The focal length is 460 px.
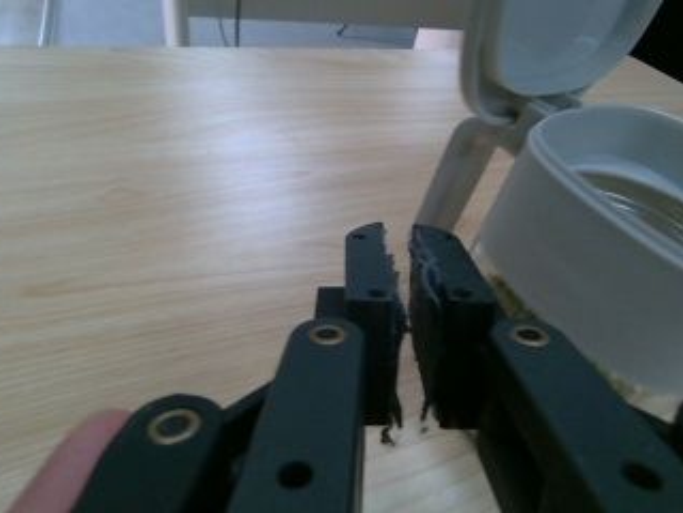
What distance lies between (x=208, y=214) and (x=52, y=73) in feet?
0.589

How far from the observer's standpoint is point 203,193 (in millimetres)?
244

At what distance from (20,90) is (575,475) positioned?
0.350 m

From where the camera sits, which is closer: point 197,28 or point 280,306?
point 280,306

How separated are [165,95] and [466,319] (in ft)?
0.984

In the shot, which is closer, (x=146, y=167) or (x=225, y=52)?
(x=146, y=167)

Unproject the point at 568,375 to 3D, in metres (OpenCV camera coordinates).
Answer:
(0.030, 0.016, 0.060)

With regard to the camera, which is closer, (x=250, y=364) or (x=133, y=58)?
(x=250, y=364)

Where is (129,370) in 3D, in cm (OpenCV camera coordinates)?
(-7.6, 4.1, 16.5)

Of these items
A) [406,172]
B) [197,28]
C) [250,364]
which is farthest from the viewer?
[197,28]

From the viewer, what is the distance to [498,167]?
315 mm

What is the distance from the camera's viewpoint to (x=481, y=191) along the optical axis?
290 millimetres

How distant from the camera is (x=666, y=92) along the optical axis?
0.488 m

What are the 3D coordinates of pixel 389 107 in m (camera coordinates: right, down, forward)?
(0.037, -0.115, 0.356)

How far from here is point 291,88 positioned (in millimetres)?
352

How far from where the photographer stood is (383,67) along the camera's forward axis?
416 mm

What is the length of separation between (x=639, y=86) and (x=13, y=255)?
57.4cm

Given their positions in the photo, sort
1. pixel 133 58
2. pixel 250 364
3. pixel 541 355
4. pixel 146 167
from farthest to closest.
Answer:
pixel 133 58 > pixel 146 167 > pixel 250 364 > pixel 541 355

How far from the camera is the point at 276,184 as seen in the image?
260mm

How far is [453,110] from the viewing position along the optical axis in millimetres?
374

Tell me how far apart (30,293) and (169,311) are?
2.10 inches

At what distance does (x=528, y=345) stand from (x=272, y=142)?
0.251 metres

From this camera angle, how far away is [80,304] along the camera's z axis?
182 millimetres
